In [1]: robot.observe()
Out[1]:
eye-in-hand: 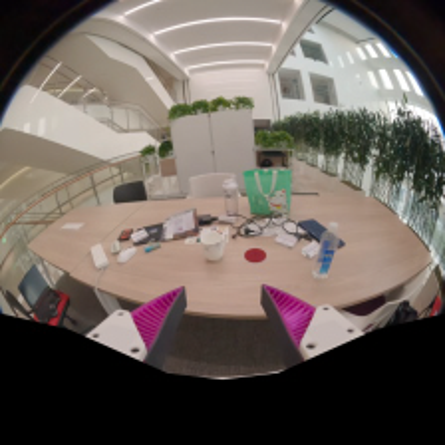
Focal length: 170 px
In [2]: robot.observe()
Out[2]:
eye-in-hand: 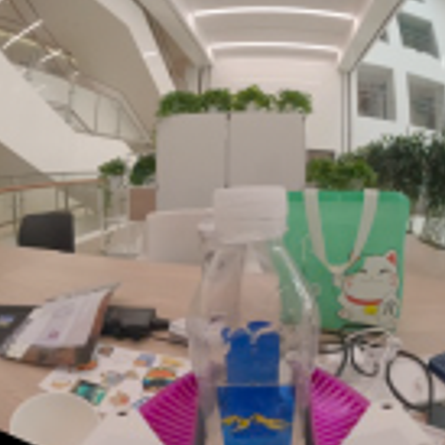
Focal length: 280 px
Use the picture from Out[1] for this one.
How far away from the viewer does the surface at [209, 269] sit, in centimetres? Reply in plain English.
Looking through the camera, the surface at [209, 269] is about 65 centimeters away.
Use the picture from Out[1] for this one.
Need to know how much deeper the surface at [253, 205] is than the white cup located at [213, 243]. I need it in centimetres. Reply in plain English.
The depth of the surface at [253, 205] exceeds that of the white cup located at [213, 243] by 37 centimeters.
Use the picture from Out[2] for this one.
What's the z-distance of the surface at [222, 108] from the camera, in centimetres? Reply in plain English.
The camera sees the surface at [222, 108] at a depth of 284 centimeters.
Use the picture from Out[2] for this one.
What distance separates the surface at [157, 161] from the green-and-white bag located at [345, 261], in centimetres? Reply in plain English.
The surface at [157, 161] and the green-and-white bag located at [345, 261] sit about 279 centimeters from each other.
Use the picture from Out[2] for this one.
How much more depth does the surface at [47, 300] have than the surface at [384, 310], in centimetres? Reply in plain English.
The surface at [47, 300] sits deeper in the scene than the surface at [384, 310], by 14 centimeters.
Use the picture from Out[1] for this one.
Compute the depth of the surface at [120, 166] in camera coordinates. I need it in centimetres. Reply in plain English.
The range from the camera to the surface at [120, 166] is 420 centimeters.
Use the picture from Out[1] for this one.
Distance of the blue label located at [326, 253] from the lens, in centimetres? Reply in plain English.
The distance from the camera to the blue label located at [326, 253] comes out to 47 centimeters.
